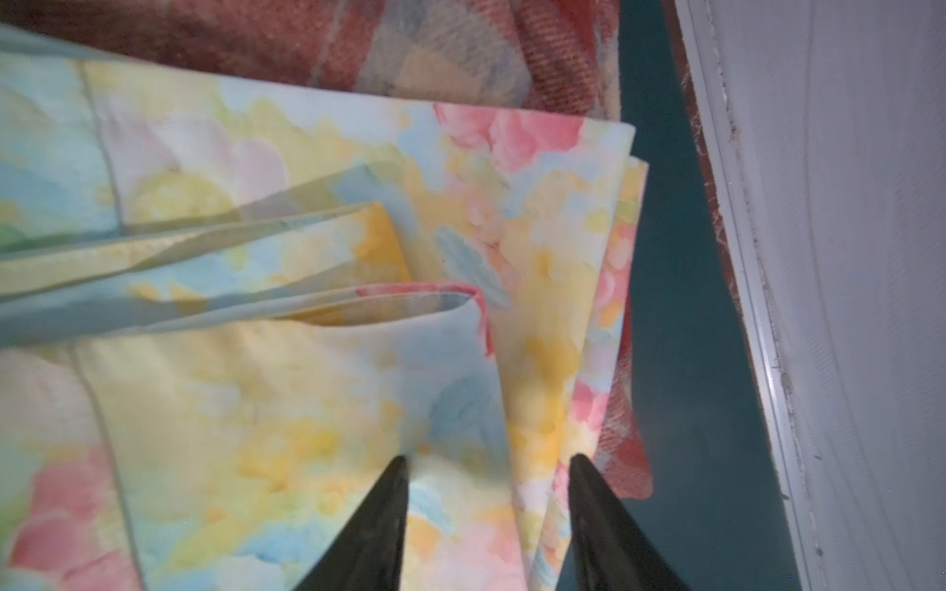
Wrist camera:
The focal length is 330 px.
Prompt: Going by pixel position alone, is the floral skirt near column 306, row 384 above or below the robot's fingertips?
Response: above

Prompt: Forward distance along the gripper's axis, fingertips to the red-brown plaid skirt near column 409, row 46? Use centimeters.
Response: 5.1

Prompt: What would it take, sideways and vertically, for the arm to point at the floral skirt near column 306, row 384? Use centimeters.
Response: 4.5 left; 2.8 up

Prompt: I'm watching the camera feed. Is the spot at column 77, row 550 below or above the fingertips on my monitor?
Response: below

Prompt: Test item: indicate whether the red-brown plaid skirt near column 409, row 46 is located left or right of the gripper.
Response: left

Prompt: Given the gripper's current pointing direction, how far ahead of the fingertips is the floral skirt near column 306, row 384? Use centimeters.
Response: 0.5

